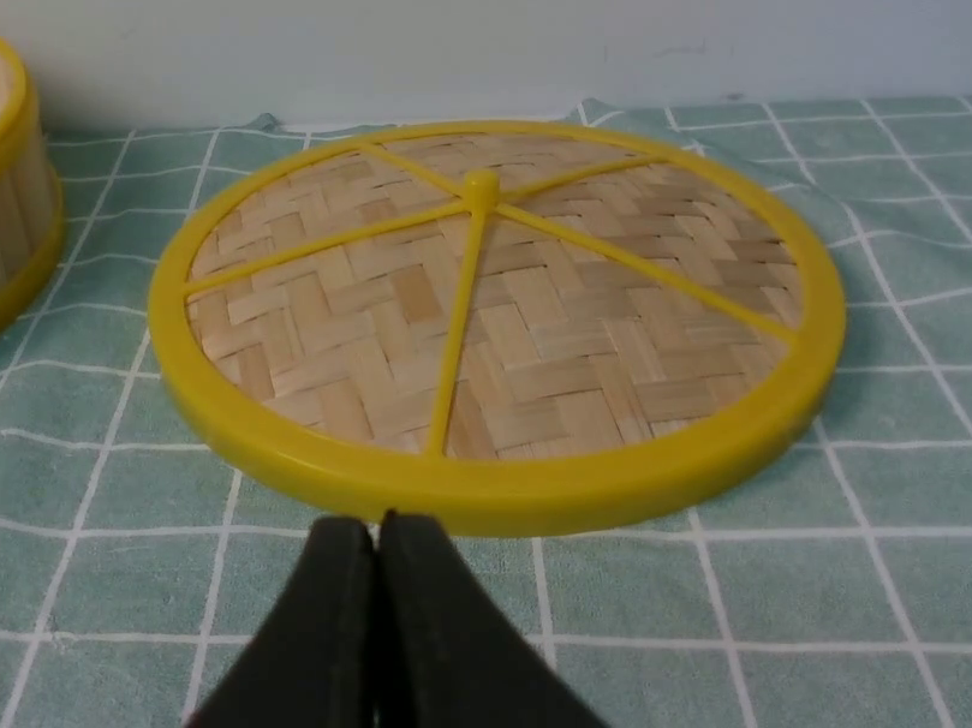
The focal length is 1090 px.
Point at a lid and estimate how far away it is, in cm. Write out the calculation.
Location: (484, 297)
Edge pixels: (174, 392), (818, 243)
Size in the image = sqrt((818 - 174)^2 + (392 - 243)^2) = 661 px
Physical size ≈ 24.4 cm
Depth = focal length * physical size / size in the image = 1090 * 24.4 / 661 = 40.2 cm
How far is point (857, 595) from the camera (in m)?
0.299
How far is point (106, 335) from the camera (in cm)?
42.7
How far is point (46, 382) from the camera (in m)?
0.404
